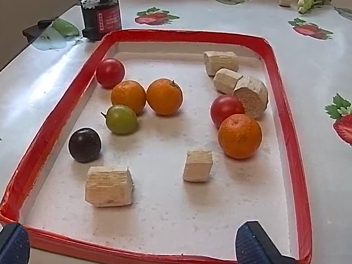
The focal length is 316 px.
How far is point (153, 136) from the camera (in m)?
0.284
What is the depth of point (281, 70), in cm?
35.6
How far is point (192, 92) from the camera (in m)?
0.330
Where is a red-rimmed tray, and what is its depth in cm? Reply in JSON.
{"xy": [293, 153], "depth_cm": 22.1}
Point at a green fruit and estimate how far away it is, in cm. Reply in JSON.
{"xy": [122, 119], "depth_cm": 27.9}
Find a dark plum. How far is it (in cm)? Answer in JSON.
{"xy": [84, 145], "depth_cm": 25.7}
